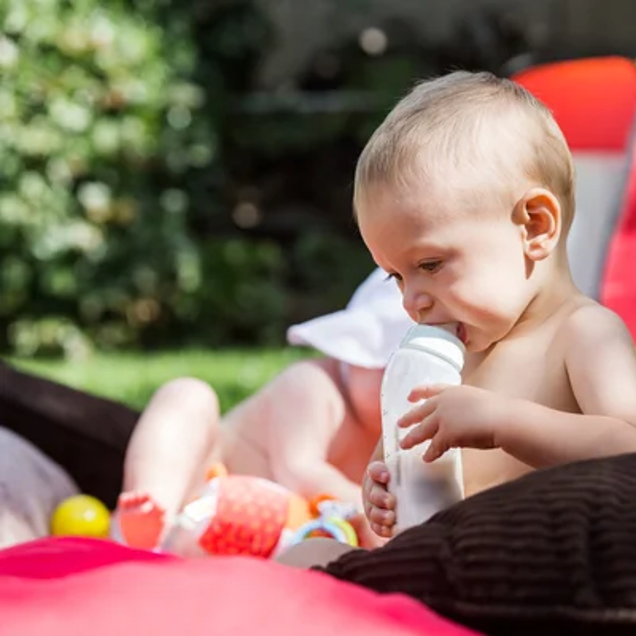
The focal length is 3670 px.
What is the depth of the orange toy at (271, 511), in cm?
268.4
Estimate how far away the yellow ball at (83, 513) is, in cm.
279.5
